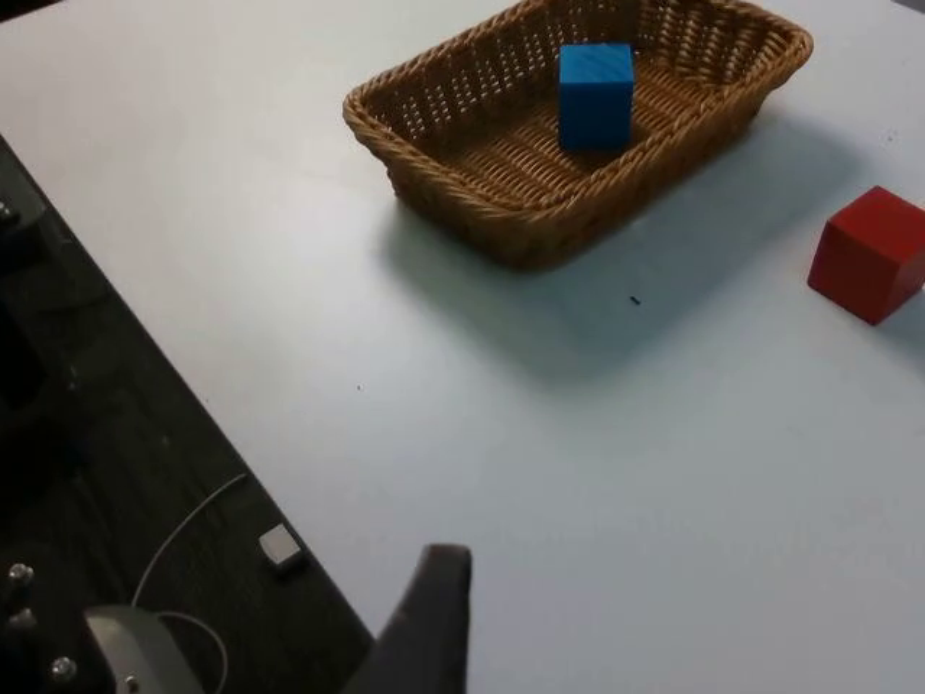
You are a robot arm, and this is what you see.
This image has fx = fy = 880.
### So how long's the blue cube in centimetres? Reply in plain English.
The estimate for the length of the blue cube is 7.1 cm.

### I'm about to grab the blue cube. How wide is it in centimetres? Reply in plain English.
The physical width of the blue cube comes out to 4.9 cm.

